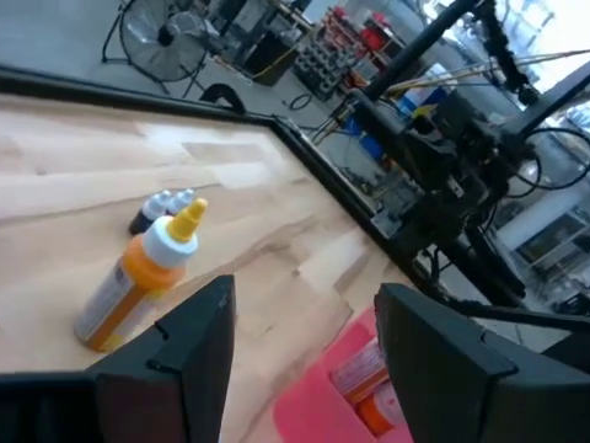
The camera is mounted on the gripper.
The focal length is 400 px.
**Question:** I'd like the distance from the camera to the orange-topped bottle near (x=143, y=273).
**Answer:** 21.6 centimeters

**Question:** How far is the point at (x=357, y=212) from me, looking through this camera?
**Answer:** 83.3 centimeters

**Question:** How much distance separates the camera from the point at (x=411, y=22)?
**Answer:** 369.3 centimeters

